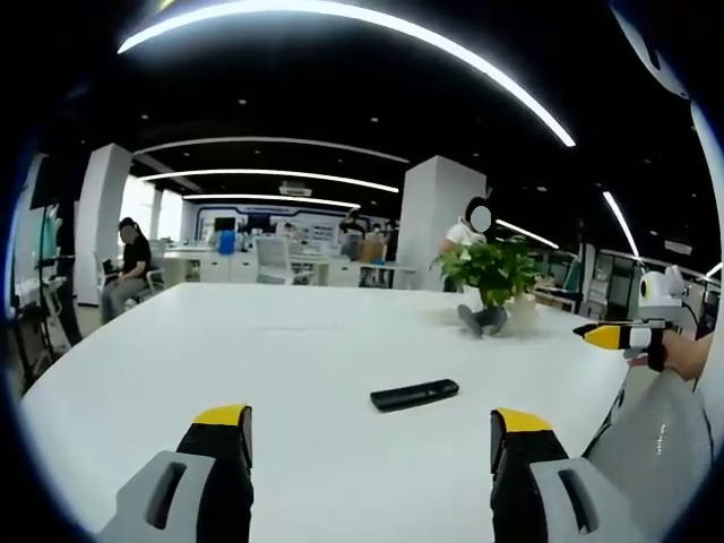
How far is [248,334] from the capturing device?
1.619ft

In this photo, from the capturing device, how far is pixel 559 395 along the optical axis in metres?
0.324

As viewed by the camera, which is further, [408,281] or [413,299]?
[408,281]

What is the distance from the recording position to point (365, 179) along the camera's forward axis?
180.49 inches

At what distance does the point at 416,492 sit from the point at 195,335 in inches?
20.69

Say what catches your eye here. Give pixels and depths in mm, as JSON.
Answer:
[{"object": "white table", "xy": [283, 351], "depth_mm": 446}, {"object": "slim black remote control", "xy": [414, 395], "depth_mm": 330}]

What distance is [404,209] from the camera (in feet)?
12.066

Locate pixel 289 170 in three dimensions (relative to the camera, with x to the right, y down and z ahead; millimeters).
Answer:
(-1697, -2409, 4102)

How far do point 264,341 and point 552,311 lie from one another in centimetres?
146.3

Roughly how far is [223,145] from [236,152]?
1.178 ft

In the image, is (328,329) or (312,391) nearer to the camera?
(312,391)

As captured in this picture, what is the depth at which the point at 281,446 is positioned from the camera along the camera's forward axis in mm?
211

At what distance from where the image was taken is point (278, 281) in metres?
2.058

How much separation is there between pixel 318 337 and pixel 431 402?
30.6 cm

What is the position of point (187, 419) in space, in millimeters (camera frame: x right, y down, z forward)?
(-236, 161, 199)

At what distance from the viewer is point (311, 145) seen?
3.201 metres

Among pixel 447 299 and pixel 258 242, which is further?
pixel 258 242

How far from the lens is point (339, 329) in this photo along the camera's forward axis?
60.9cm
